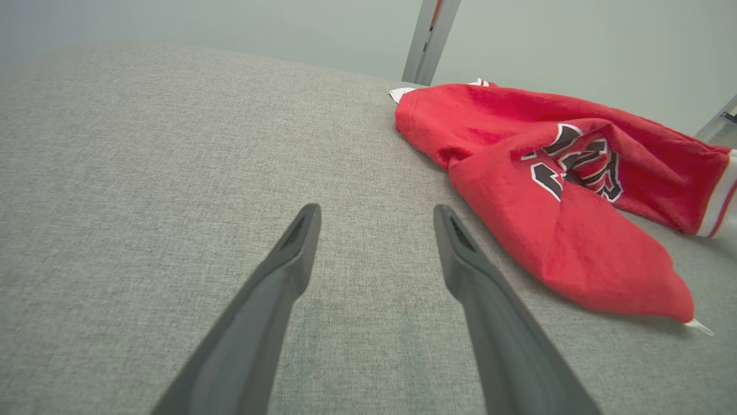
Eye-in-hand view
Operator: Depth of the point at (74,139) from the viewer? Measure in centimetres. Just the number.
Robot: 18.4
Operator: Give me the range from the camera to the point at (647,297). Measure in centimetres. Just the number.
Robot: 15.7
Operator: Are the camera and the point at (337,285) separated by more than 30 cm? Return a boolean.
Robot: False
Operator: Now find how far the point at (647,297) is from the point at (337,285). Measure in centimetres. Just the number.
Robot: 18.2
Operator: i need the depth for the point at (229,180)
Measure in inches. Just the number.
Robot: 7.2
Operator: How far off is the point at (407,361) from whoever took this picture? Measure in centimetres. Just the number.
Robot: 13.4
